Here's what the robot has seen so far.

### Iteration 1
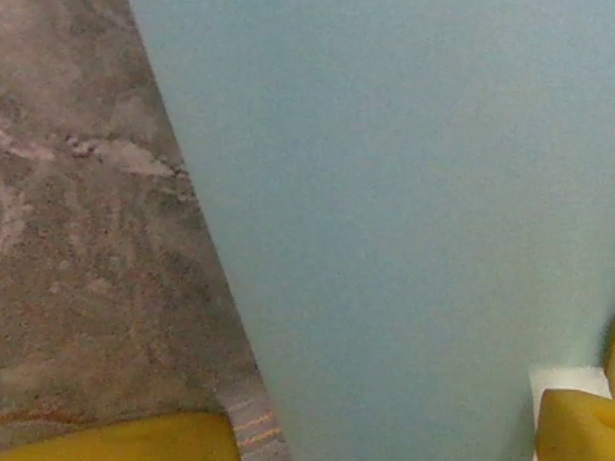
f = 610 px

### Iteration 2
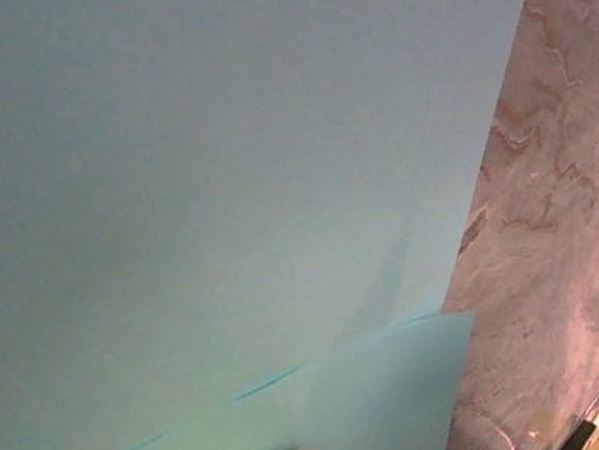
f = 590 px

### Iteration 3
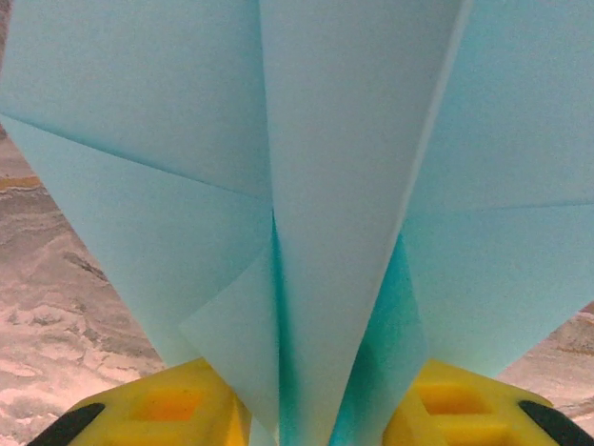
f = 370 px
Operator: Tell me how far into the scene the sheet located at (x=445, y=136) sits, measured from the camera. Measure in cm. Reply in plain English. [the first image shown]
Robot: The sheet located at (x=445, y=136) has a depth from the camera of 8.0 cm.
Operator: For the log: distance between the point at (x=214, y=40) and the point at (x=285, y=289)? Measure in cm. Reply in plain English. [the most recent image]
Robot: As the crow flies, the point at (x=214, y=40) to the point at (x=285, y=289) is 4.9 cm.
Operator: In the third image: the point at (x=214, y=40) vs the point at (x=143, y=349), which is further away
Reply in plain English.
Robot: Of the point at (x=214, y=40) and the point at (x=143, y=349), the one with the larger depth is the point at (x=143, y=349).
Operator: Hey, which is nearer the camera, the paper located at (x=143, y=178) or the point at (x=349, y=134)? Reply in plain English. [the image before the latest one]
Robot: In the comparison between the paper located at (x=143, y=178) and the point at (x=349, y=134), the closer to the camera is the paper located at (x=143, y=178).
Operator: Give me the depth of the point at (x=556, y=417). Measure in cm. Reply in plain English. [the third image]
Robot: The point at (x=556, y=417) is at a depth of 5.8 cm.
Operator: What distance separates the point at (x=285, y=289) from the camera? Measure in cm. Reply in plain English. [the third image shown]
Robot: Seen from the camera, the point at (x=285, y=289) lies at a depth of 6.8 cm.
